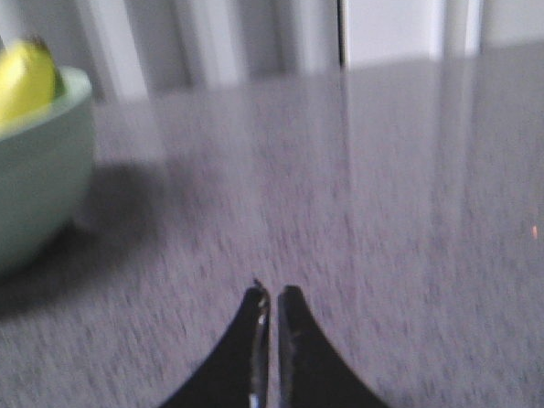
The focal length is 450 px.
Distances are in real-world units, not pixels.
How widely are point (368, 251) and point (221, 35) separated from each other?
17.37 inches

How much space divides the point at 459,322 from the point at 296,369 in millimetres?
139

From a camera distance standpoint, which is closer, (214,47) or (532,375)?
(532,375)

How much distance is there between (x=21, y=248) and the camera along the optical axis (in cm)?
23.6

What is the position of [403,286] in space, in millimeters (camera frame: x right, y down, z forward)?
(63, 39, 215)

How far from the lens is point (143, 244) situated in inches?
10.86

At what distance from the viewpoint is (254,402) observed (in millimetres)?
70

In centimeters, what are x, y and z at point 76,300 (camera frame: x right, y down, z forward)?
(-10.2, 5.0, 23.6)

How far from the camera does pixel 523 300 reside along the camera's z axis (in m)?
0.199

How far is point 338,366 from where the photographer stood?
79mm

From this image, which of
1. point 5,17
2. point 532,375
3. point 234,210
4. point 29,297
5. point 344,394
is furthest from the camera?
point 5,17

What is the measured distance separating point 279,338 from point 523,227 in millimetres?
201

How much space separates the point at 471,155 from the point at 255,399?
301 millimetres

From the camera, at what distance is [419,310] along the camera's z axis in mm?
201

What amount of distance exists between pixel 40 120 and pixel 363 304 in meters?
0.173

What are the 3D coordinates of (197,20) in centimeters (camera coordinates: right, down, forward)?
(-9.9, -24.2, 58.9)

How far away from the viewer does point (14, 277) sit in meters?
0.262

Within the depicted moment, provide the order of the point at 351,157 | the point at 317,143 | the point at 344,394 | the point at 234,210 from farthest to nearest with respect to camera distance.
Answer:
the point at 317,143
the point at 351,157
the point at 234,210
the point at 344,394

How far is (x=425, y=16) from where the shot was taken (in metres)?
0.576

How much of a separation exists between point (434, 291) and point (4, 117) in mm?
273

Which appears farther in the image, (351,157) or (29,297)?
(351,157)

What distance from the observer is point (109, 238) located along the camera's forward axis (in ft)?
0.946

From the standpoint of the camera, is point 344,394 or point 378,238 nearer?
point 344,394
